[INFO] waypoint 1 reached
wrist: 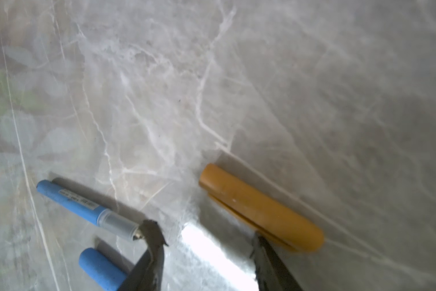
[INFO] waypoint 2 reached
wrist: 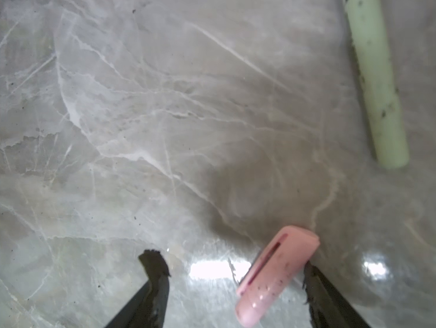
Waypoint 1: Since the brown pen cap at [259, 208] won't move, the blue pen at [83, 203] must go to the right in the image to meet it.
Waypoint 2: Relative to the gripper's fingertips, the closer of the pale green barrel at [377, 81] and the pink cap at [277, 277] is the pink cap.
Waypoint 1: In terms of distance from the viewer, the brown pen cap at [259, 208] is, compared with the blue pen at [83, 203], closer.
